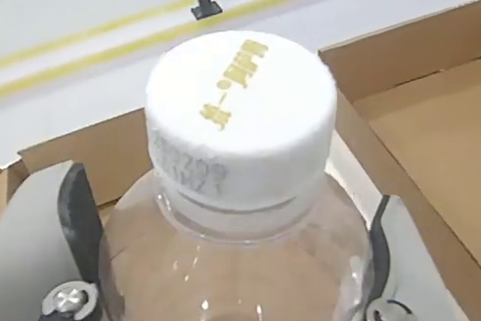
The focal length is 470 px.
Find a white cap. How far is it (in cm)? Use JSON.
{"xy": [240, 109], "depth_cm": 7.9}
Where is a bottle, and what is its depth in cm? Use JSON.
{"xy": [237, 270], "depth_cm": 9.5}
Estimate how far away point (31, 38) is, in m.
2.256
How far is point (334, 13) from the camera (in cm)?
212.4
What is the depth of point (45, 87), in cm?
211.2
